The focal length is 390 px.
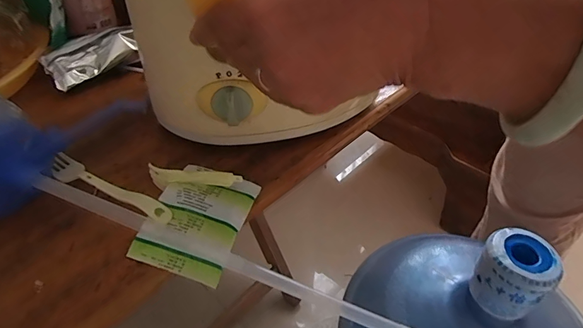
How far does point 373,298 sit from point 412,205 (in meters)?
0.694

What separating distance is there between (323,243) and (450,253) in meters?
0.626

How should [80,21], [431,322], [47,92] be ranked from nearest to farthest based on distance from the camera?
[431,322]
[47,92]
[80,21]

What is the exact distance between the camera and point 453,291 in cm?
38.3

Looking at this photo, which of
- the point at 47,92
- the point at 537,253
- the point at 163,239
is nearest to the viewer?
the point at 163,239

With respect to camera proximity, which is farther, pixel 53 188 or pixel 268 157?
pixel 268 157

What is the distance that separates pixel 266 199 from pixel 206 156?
6.9cm

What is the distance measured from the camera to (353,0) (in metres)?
0.175

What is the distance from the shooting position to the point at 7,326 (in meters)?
0.226

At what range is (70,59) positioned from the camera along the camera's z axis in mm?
413

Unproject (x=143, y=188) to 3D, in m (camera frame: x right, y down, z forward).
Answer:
(-0.116, 0.020, 0.306)

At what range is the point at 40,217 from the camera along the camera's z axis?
284mm

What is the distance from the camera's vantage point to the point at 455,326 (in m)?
0.359

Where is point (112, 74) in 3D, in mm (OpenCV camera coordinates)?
(-199, -100, 434)

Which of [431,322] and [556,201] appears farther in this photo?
[556,201]

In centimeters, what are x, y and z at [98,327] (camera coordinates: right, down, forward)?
(-11.3, 9.6, 22.9)

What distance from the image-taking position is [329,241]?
104.4 centimetres

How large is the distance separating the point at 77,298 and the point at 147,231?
2.19 inches

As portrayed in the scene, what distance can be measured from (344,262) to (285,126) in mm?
757

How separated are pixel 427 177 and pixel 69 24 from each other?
35.53 inches

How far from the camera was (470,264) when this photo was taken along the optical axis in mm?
404

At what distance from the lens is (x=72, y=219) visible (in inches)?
11.09

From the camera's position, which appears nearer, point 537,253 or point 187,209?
point 187,209
